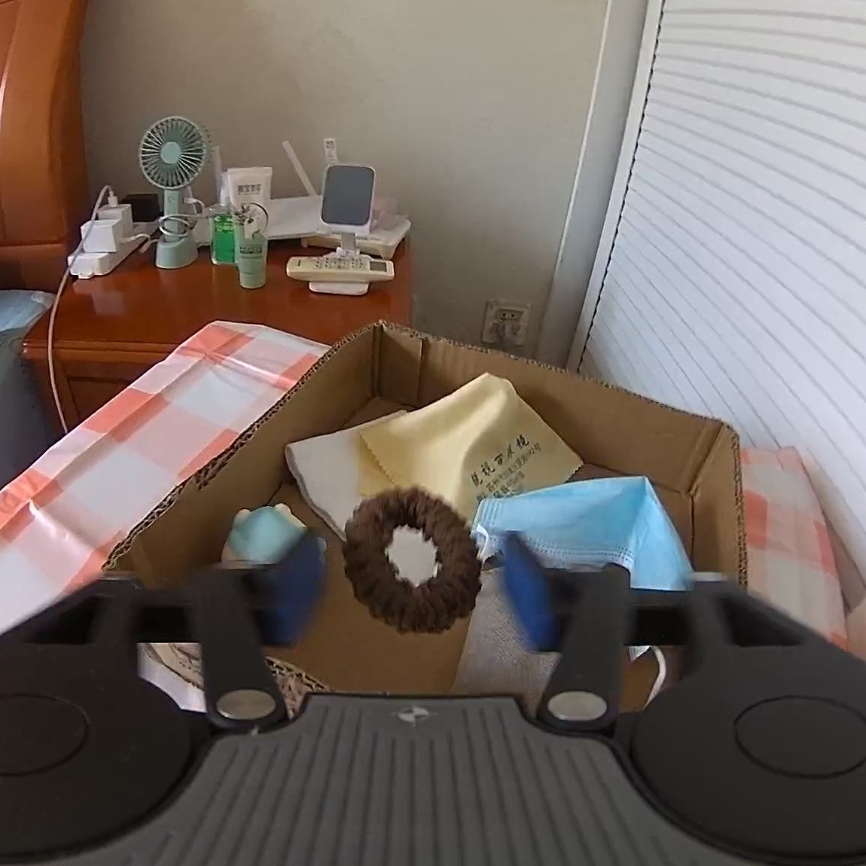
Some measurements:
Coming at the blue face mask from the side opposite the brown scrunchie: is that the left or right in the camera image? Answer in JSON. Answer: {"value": "right"}
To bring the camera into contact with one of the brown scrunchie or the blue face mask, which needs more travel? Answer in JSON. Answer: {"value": "the blue face mask"}
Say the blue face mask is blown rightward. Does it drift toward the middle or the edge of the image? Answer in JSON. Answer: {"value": "the edge"}
